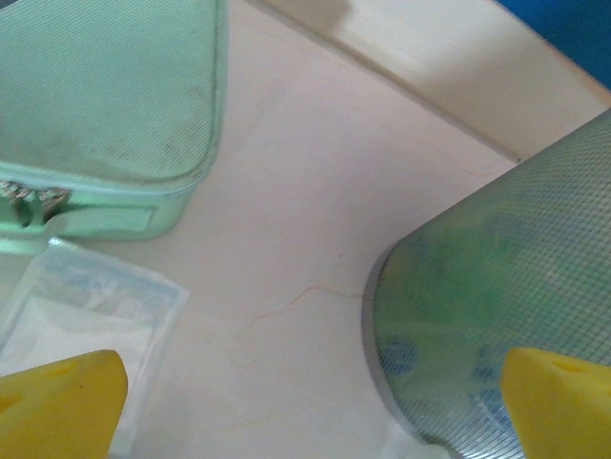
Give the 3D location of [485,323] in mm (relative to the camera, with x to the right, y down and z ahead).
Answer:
(106, 56, 220)

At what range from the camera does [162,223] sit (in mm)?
250

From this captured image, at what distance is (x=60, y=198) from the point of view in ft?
0.611

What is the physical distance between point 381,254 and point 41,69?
295 millimetres

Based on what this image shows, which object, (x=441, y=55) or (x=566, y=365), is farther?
(x=441, y=55)

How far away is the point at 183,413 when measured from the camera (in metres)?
0.241

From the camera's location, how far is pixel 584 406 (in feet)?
0.218

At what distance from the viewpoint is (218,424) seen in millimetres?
248

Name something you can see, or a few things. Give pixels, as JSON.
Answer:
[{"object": "clear packet", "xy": [86, 306]}]

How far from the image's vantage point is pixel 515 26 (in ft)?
1.408

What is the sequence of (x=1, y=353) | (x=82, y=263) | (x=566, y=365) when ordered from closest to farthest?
(x=566, y=365) → (x=1, y=353) → (x=82, y=263)

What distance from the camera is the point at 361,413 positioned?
0.978ft

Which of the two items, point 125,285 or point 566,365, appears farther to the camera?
point 125,285

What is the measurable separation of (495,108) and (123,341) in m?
0.542

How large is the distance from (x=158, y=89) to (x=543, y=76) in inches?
19.01

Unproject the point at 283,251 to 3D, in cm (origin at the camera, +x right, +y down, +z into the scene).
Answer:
(-2.0, 2.0, 31.9)

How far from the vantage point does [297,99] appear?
394 millimetres

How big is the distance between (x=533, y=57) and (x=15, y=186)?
0.538m
